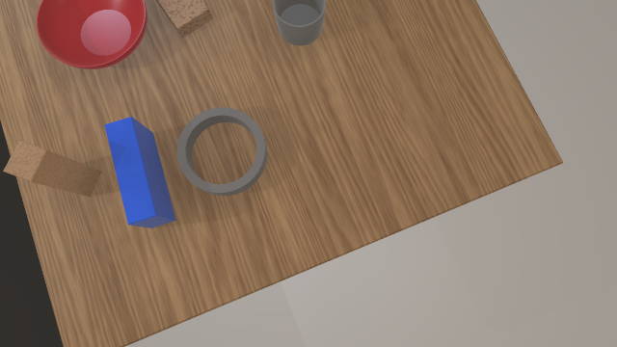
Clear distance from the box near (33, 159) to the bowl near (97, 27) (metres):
0.099 m
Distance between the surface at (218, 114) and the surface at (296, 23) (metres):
0.147 m
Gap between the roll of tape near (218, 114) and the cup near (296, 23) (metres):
0.104 m
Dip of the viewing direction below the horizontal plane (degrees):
79°
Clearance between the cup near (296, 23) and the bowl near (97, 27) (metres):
0.142 m
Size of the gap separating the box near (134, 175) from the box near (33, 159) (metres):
0.037 m
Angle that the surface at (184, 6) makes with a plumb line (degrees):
90°
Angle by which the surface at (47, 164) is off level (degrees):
90°
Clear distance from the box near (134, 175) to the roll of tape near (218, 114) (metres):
0.024 m
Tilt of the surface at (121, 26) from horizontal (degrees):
0°
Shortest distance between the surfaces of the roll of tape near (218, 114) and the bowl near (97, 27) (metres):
0.103 m
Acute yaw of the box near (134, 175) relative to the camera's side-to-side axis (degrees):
72°
